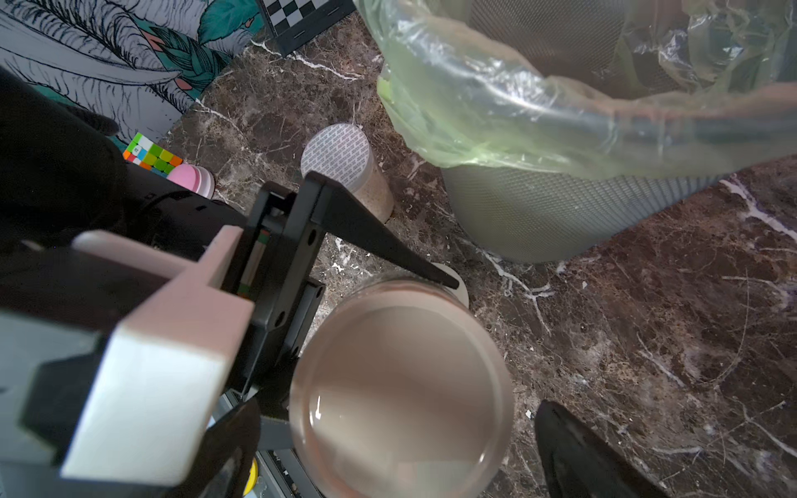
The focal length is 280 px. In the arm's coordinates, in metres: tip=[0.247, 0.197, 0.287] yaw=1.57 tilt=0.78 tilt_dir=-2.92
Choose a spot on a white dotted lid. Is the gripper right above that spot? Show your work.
White dotted lid: pixel (339, 157)
Spot straight below the gripper: (402, 409)
Error right in the picture ≈ -0.097 m
Error up in the picture ≈ 0.210 m
Picture right, in the arm's axes = (cos(yaw), sin(yaw)) = (cos(1.57), sin(1.57)) = (0.001, 1.000)
Picture up, in the arm's axes = (-sin(yaw), cos(yaw)) = (-1.000, 0.001)
Move = error right · picture right + error up · picture up = -0.097 · (0.001, 1.000) + 0.210 · (-1.000, 0.001) = (-0.210, -0.097) m
Goal = tip + move = (0.247, 0.197) + (-0.210, -0.097) = (0.037, 0.100) m
Length of the move = √((-0.210)² + (-0.097)²) = 0.231 m
Lined up (within 0.02 m)? 0.231 ≥ 0.02, so no
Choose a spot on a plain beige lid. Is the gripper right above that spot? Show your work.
Plain beige lid: pixel (402, 388)
Spot straight below the gripper: (402, 409)
Error right in the picture ≈ 0.001 m
Error up in the picture ≈ 0.006 m
Picture right, in the arm's axes = (cos(yaw), sin(yaw)) = (cos(1.57), sin(1.57)) = (0.001, 1.000)
Picture up, in the arm's axes = (-sin(yaw), cos(yaw)) = (-1.000, 0.001)
Move = error right · picture right + error up · picture up = 0.001 · (0.001, 1.000) + 0.006 · (-1.000, 0.001) = (-0.006, 0.001) m
Goal = tip + move = (0.247, 0.197) + (-0.006, 0.001) = (0.241, 0.198) m
Length of the move = √((-0.006)² + 0.001²) = 0.006 m
Lined up (within 0.02 m)? 0.006 < 0.02, so yes
